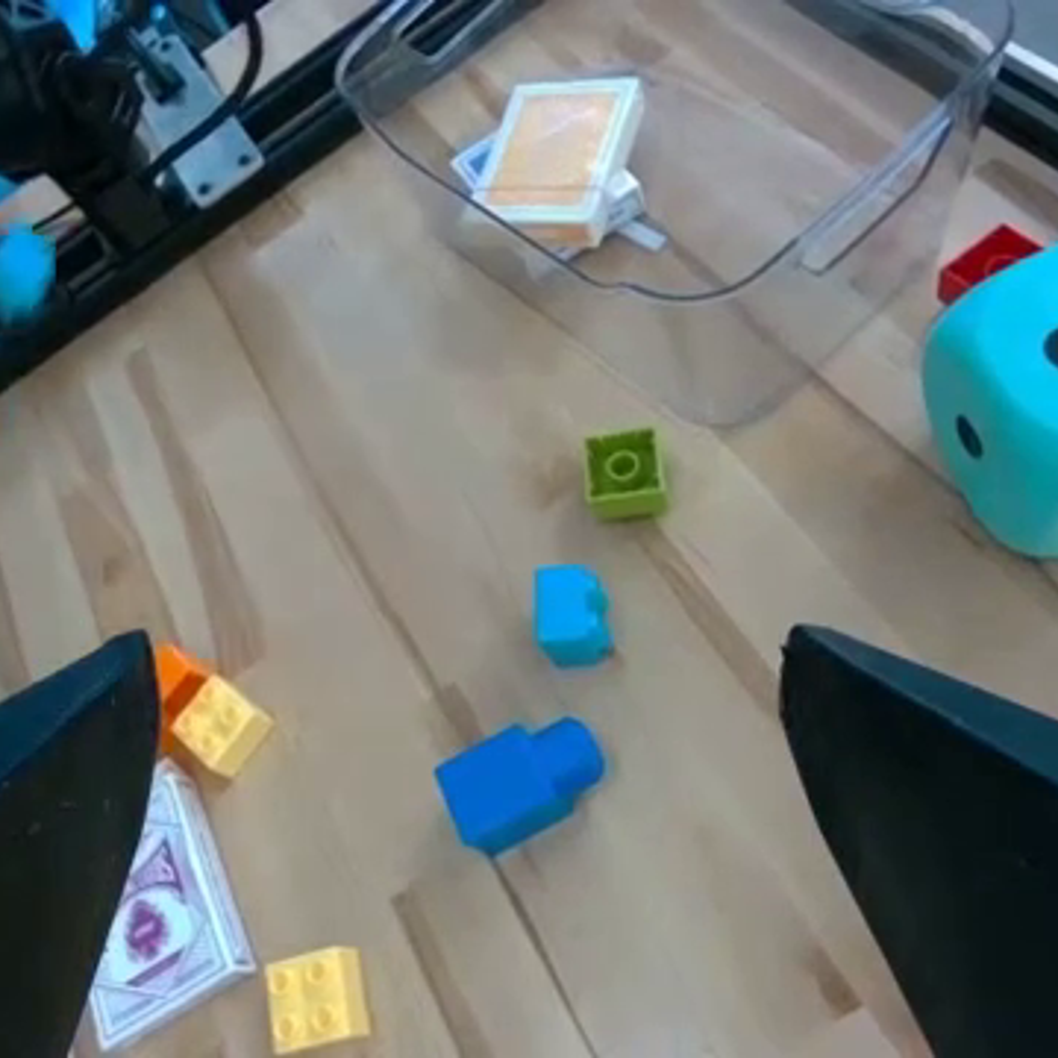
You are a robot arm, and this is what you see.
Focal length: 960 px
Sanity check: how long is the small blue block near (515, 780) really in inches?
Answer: 2.3 inches
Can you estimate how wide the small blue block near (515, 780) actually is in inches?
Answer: 1.4 inches
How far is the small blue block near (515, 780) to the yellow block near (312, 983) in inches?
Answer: 4.3 inches
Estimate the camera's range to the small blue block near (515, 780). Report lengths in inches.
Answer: 13.7 inches
